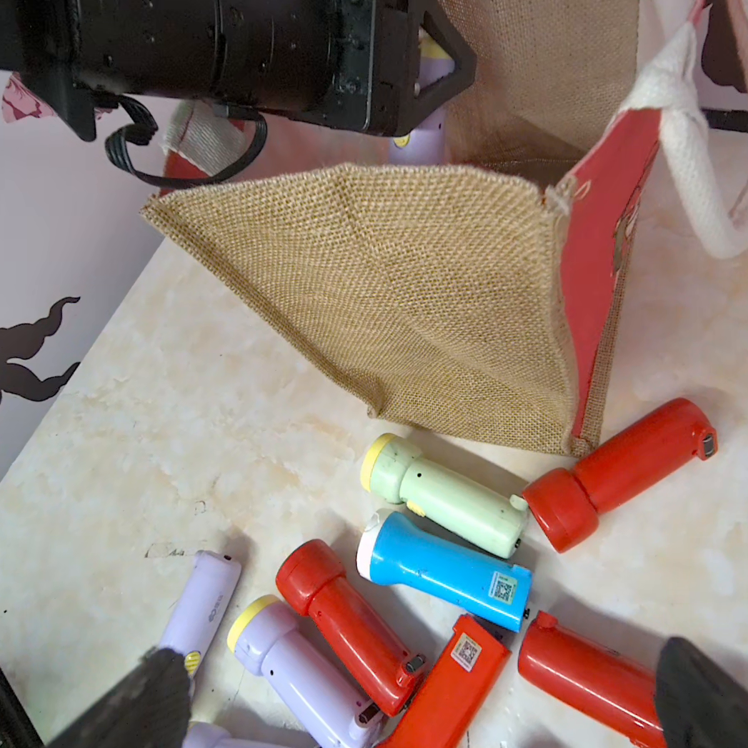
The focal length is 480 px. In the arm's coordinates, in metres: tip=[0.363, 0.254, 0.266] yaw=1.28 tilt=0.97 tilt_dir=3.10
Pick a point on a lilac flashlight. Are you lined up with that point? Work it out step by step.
Lilac flashlight: pixel (205, 604)
Going straight down, the gripper lands at: (550, 663)
Gap right in the image ≈ -0.264 m
Gap up in the image ≈ 0.035 m
Image right, in the arm's axes = (cos(yaw), sin(yaw)) = (cos(1.28), sin(1.28)) = (0.287, 0.958)
Image up, in the arm's axes = (-sin(yaw), cos(yaw)) = (-0.958, 0.287)
Move = gap right × image right + gap up × image up = -0.264 × (0.287, 0.958) + 0.035 × (-0.958, 0.287) = (-0.109, -0.243) m
New position = tip + move = (0.363, 0.254) + (-0.109, -0.243) = (0.254, 0.011) m
Distance to move = √((-0.109)² + (-0.243)²) = 0.266 m
Lined up (within 0.02 m)? 0.266 ≥ 0.02, so no
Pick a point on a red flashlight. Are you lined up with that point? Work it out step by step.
Red flashlight: pixel (591, 684)
Going straight down, the gripper lands at: (550, 663)
Gap right in the image ≈ 0.022 m
Gap up in the image ≈ -0.009 m
Image right, in the arm's axes = (cos(yaw), sin(yaw)) = (cos(1.28), sin(1.28)) = (0.287, 0.958)
Image up, in the arm's axes = (-sin(yaw), cos(yaw)) = (-0.958, 0.287)
Move = gap right × image right + gap up × image up = 0.022 × (0.287, 0.958) + (-0.009) × (-0.958, 0.287) = (0.015, 0.018) m
New position = tip + move = (0.363, 0.254) + (0.015, 0.018) = (0.378, 0.272) m
Distance to move = √(0.015² + 0.018²) = 0.023 m
Lined up (within 0.02 m)? 0.023 ≥ 0.02, so no
